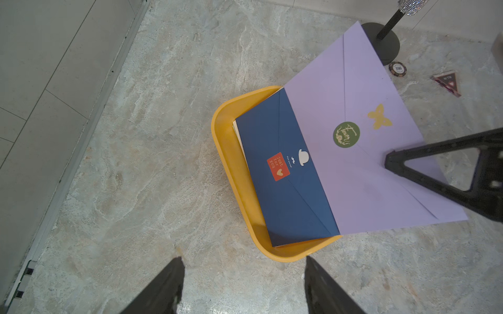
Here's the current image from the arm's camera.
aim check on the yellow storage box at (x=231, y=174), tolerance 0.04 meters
no
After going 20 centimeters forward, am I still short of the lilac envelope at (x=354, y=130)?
no
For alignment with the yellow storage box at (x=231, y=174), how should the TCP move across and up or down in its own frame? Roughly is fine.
Move 2 centimeters left and 5 centimeters down.
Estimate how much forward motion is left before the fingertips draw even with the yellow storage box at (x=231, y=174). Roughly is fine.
Roughly 17 centimeters ahead of the tips.
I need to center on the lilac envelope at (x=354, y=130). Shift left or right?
The lilac envelope at (x=354, y=130)? right.
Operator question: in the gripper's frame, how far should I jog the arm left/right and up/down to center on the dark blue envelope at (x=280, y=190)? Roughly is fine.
Move 6 centimeters right and 8 centimeters down.
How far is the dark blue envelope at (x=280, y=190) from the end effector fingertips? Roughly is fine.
The gap is 20 centimeters.
